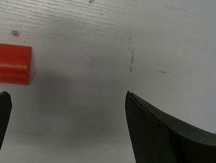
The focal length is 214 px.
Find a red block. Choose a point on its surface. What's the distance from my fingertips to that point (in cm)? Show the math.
Where the fingertips would meet: pixel (67, 97), depth ≈ 14.9 cm
Red block: pixel (12, 64), depth ≈ 18.1 cm
Ahead = object depth − fingertip depth = 18.1 − 14.9 = 3.2 cm
Right of the fingertips ≈ -4.9 cm
Down from the fingertips ≈ -2.5 cm
Distance = √(ahead² + right² + down²) = √(3.2² + (-4.9)² + (-2.5)²) = 6.4 cm
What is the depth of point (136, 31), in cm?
19.7
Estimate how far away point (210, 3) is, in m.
0.20
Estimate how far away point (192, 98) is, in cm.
21.8
